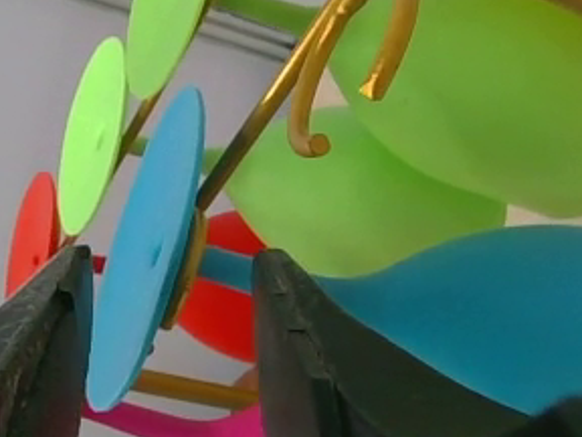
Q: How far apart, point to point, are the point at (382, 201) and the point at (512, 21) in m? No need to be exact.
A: 0.08 metres
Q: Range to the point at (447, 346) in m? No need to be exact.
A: 0.18 metres
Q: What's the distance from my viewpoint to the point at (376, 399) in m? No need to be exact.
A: 0.08 metres
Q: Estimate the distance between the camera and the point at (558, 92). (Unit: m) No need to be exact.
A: 0.26 metres
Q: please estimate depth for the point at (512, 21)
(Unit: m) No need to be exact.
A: 0.25 metres
